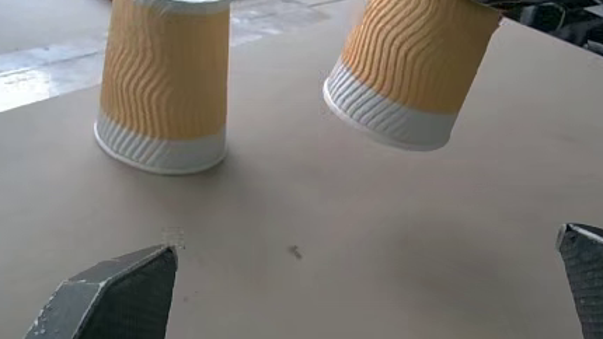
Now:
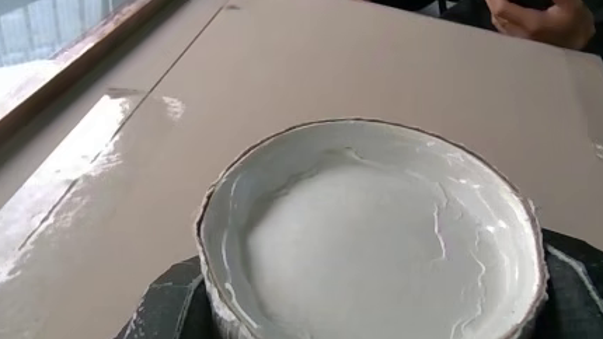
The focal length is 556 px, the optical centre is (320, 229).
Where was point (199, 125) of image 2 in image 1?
[335, 26]
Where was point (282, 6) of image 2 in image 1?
hidden
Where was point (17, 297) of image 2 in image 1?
hidden
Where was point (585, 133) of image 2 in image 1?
out of view
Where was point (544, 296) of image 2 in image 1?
on the gripper
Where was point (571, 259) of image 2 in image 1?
on the gripper
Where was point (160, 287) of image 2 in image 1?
on the gripper
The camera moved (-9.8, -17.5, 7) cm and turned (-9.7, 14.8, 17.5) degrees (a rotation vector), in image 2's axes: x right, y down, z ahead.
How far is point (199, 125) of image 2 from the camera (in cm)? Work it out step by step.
In image 1: (335, 26)
Lens distortion: small
With the camera's turn undone = (335, 26) rotated by (9.7, -14.8, -17.5) degrees = (99, -71)
Parallax in y = -71 - 125 = -196 px
Pixels from centre = -71 - 229 = -300 px
Depth = (focal length * move down - pixels from centre * move ahead) / parallax = (556 * (-17.5) - (-300) * 7) / (-196) = (-9730 - (-2100)) / (-196) = -7630 / (-196) = 38.9 cm
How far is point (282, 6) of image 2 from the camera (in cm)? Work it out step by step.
In image 1: hidden, so can't triangulate
Depth by eye ~ 55.7 cm
